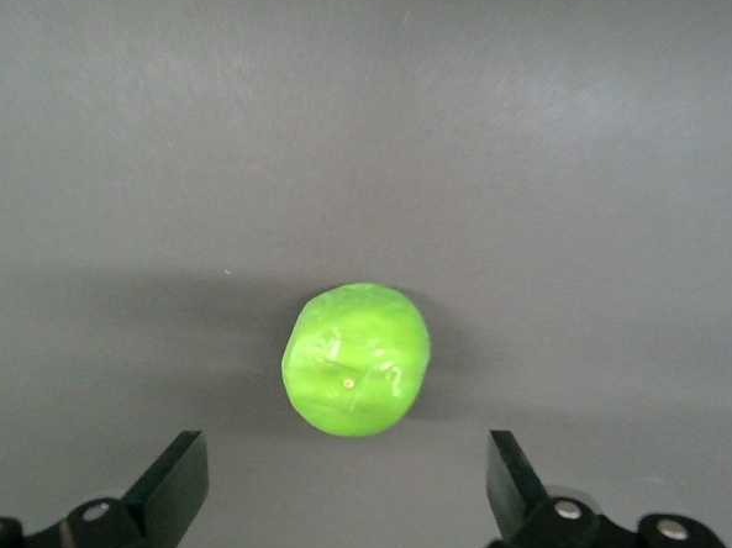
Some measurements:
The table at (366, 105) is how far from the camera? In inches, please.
10.1
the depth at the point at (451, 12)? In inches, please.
9.7
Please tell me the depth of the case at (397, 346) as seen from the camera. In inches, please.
can't see any case
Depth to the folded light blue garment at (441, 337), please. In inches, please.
not found
